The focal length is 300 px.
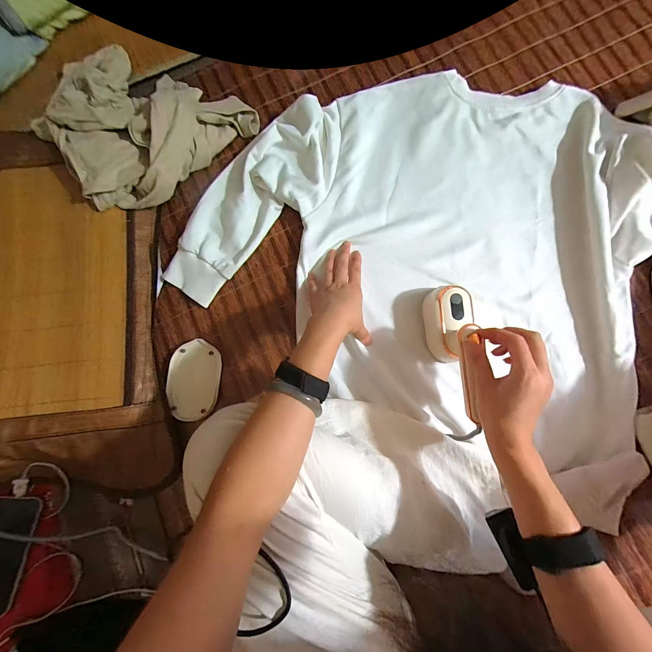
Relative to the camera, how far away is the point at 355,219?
509 mm

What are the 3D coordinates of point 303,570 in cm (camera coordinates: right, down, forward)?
(-2.5, 26.7, 32.3)

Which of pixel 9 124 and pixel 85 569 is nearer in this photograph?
pixel 85 569

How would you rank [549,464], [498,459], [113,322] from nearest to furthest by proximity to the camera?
[498,459] < [549,464] < [113,322]

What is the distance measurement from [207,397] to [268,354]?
0.391ft

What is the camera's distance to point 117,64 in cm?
51.9

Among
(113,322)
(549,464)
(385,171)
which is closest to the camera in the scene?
(549,464)

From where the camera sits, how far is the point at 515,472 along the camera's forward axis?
312 mm

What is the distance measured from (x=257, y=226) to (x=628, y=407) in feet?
2.009

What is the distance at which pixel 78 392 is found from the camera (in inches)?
17.64

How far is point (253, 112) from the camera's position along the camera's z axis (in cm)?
53.4

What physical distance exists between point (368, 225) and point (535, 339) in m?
0.301

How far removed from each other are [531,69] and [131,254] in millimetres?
769

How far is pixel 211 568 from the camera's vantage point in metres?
0.215

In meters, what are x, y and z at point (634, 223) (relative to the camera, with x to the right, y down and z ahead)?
(0.465, -0.155, 0.446)

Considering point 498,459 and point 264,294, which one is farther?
point 264,294

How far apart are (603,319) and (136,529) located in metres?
0.776

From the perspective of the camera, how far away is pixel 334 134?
51.3cm

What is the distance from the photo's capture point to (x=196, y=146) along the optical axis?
1.648 feet

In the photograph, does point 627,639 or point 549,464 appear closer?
point 627,639

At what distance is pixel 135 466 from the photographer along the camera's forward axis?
0.462 meters

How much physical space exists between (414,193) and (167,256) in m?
0.447

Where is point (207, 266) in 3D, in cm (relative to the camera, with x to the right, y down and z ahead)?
(-20.1, -10.1, 50.1)
